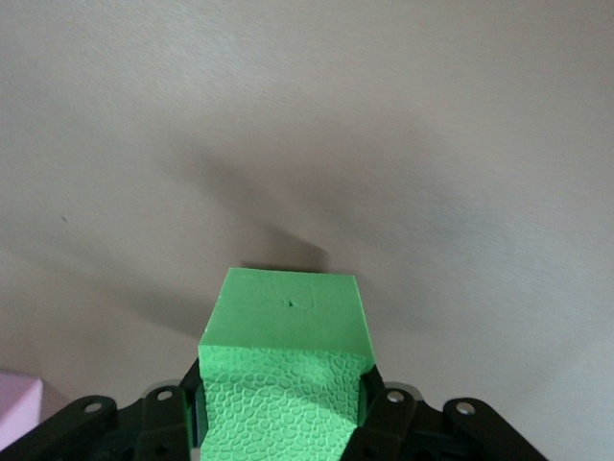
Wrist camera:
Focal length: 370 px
**Can you tell how far pixel 217,181 is from the camera (metres)? Digits only.**
0.183

**Can you tell how far pixel 592,358 is from the camera (metres)? Digits only.**
0.229

**Can you tell how far the green block at 284,356 is from the camera (metres)? Digits only.**
0.125

**Can you tell how far pixel 422,71 is from the camera (metres)? Digits only.**
0.173

**Can you tell how far pixel 398,409 is from the camera (metres)? Digits only.**
0.108

**Can you tell how far pixel 555,255 is from the camera (metres)? Digits only.**
0.206

**What distance separates pixel 592,358 from the green block at 284,356 (metres)? Digits only.**
0.215

